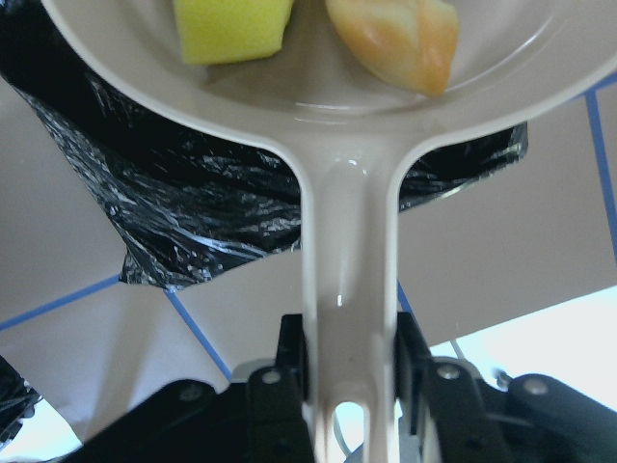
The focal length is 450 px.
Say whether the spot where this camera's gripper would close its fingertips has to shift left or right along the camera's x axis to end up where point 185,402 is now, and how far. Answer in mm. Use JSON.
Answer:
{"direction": "left", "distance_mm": 41}

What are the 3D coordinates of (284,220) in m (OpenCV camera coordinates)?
(-0.023, -0.007, 0.328)

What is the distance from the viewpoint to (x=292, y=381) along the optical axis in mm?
110

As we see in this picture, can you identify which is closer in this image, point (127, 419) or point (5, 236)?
point (127, 419)

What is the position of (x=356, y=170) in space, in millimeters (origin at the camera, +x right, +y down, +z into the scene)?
(13, -20, 148)

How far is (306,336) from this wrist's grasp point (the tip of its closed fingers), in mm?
22

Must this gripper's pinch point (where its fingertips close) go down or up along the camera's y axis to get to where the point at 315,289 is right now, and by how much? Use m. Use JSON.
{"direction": "up", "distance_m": 0.020}

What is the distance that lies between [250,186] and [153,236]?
0.08 metres

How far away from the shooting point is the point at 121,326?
1.696 feet

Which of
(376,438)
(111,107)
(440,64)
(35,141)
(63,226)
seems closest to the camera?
(376,438)

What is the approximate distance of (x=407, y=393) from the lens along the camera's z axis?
0.424 ft

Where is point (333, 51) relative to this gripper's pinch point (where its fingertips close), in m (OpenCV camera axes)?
(-0.005, -0.112, 0.025)

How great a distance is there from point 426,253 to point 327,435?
361 millimetres

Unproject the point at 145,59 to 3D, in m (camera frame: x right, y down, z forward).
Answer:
(-0.065, -0.065, 0.170)

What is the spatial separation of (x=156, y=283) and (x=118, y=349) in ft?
0.75

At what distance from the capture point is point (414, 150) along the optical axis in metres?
0.14

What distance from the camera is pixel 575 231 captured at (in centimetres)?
47.3

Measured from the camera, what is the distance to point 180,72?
7.08 inches

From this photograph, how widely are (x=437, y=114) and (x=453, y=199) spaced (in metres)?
0.30

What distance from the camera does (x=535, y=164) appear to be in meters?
0.44

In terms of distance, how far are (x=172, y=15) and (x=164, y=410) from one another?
5.92 inches

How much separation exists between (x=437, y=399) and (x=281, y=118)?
11.8cm

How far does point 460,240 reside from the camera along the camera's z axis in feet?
1.56

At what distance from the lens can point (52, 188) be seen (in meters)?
0.45

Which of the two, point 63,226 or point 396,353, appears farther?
point 63,226

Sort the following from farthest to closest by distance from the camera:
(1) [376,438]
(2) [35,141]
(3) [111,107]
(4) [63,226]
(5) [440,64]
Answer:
(4) [63,226], (2) [35,141], (3) [111,107], (5) [440,64], (1) [376,438]

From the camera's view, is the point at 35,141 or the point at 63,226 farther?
the point at 63,226
